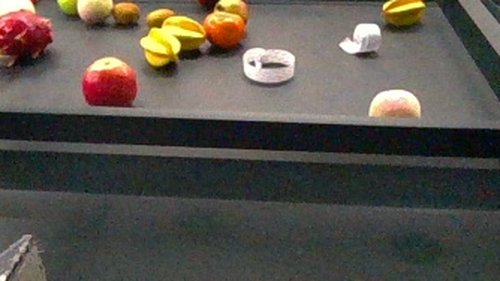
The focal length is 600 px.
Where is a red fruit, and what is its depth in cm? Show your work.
Position in the image: (15, 35)
Opposite edges: (3, 15), (20, 57)
Size in pixels = sqrt((20 - 3)^2 + (57 - 15)^2) = 45 px
Physical size ≈ 9.2 cm
Distance = focal length * physical size / size in pixels = 600 * 9.2 / 45 = 122.7 cm
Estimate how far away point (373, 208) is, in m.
0.797
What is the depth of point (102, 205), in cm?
82.7
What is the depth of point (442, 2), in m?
1.440
